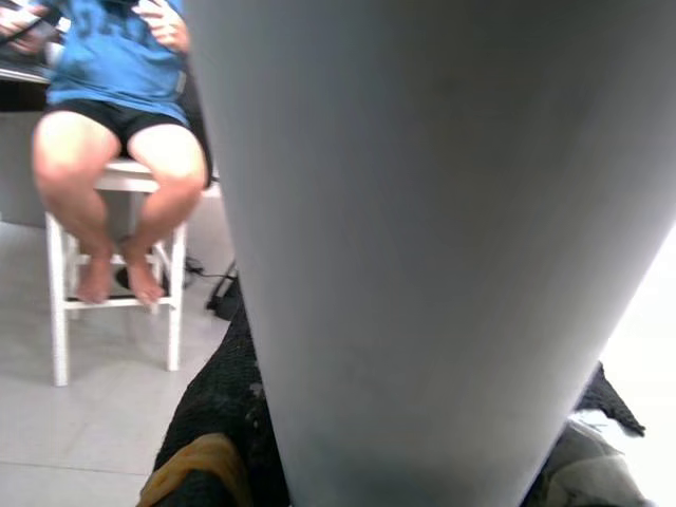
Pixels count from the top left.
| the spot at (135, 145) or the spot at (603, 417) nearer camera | spot at (603, 417) |
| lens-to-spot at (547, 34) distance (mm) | 28 |
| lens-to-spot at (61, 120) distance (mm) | 880 |
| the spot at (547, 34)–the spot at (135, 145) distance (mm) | 1082 |
